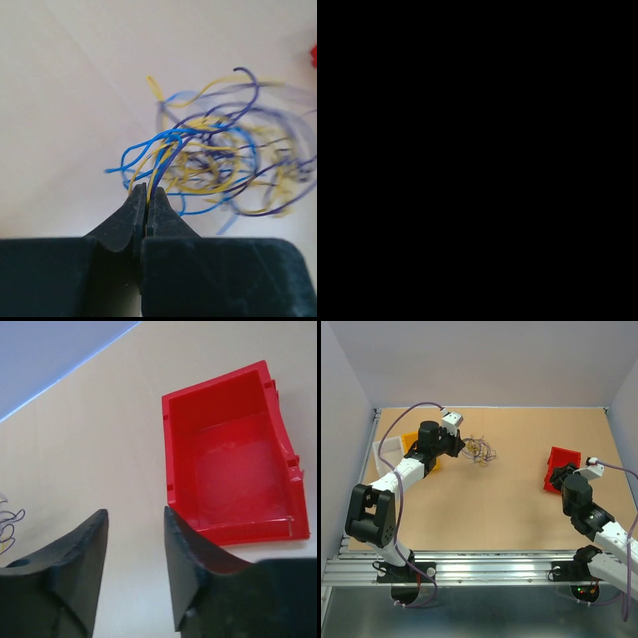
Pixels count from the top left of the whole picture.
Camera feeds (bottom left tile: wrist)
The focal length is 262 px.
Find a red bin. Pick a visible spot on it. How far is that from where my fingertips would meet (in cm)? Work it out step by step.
Where the fingertips would meet: at (135, 515), depth ≈ 14.9 cm
Red bin: at (242, 531), depth ≈ 25.6 cm
Ahead = object depth - fingertip depth = 25.6 - 14.9 = 10.7 cm
Right of the fingertips ≈ 10.2 cm
Down from the fingertips ≈ 3.0 cm
Total distance = √(ahead² + right² + down²) = √(10.7² + 10.2² + 3.0²) = 15.1 cm
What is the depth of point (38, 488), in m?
0.48
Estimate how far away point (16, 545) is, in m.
0.45
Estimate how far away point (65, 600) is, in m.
0.07
